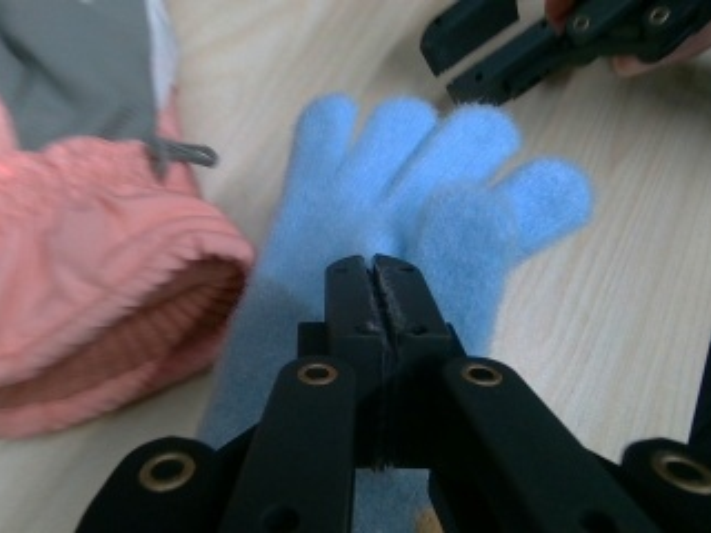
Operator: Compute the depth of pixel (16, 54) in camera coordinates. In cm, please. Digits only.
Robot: 14.8
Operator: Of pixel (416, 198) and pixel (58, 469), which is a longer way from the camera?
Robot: pixel (58, 469)
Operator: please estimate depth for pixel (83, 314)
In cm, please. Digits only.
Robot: 11.1
